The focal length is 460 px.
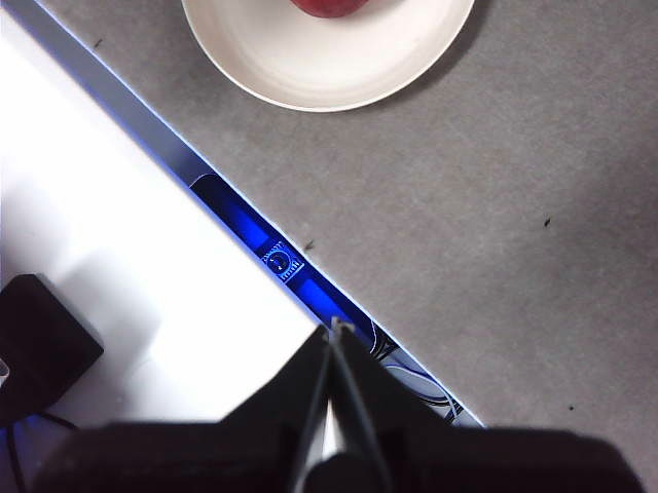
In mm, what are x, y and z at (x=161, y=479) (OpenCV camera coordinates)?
(-20, 27, 53)

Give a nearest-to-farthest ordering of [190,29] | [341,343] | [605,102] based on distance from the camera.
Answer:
[341,343] < [605,102] < [190,29]

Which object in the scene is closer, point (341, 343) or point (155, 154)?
point (341, 343)

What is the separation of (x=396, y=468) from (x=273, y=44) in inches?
12.49

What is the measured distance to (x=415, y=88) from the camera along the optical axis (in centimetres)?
32.2

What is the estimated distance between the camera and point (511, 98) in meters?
0.31

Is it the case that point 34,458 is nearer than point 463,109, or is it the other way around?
point 463,109

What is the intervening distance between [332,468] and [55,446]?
36.6 centimetres

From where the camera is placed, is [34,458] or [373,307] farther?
[34,458]

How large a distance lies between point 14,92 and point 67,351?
199mm

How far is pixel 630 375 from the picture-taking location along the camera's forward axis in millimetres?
307

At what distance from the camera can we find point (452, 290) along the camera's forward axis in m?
0.32

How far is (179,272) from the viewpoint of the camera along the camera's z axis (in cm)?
33.4

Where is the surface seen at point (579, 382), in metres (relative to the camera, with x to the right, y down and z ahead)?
(0.162, 0.092, 0.311)

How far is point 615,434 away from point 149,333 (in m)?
0.33

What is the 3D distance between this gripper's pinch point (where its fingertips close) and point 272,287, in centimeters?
19.7

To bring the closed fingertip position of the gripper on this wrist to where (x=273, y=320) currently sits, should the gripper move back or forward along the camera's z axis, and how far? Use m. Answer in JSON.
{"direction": "forward", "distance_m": 0.192}

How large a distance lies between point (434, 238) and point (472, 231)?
0.085 ft

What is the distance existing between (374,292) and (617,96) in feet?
0.68

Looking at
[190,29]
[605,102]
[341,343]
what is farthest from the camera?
[190,29]

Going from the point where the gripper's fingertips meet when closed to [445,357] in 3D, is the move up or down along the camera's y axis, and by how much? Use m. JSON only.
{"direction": "down", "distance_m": 0.052}

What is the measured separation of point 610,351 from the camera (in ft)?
1.01

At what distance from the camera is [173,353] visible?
335mm

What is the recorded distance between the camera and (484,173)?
0.32 metres

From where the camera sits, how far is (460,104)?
12.52 inches

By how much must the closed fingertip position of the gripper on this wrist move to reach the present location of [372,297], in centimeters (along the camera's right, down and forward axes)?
(2.5, 1.1, 19.2)

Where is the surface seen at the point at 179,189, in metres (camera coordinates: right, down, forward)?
(-0.114, -0.040, 0.335)
